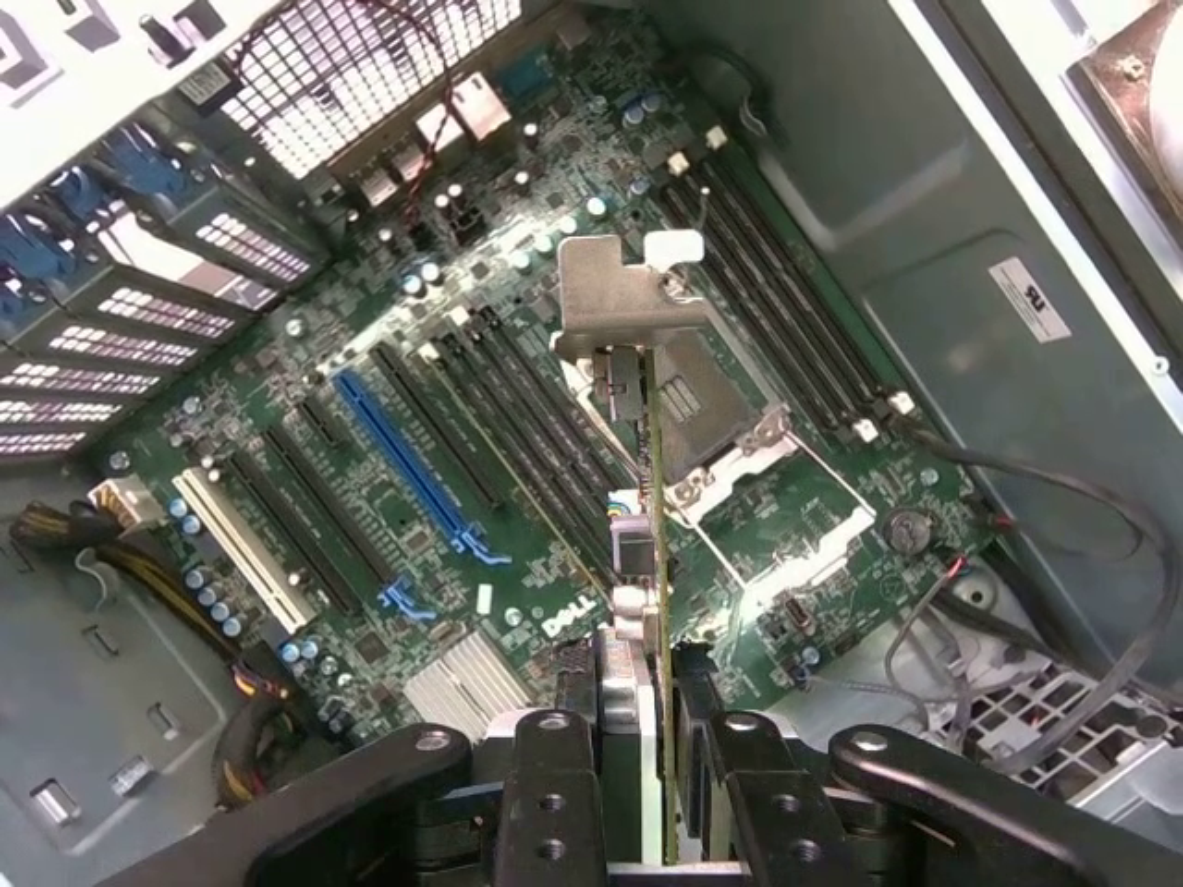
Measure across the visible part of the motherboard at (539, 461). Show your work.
Physical span: about 30.6 cm
Edge pixels: (282, 659), (813, 252)
Span in the image = sqrt((813 - 282)^2 + (659 - 252)^2) = 669 px
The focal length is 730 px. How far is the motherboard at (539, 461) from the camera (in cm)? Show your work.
Depth = focal length * physical span / span in the image = 730 * 30.6 / 669 = 33.4 cm
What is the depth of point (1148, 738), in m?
0.277
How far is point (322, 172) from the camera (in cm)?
29.3
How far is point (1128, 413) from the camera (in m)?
0.217
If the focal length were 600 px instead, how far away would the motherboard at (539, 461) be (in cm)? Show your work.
Depth = focal length * physical span / span in the image = 600 * 30.6 / 669 = 27.4 cm
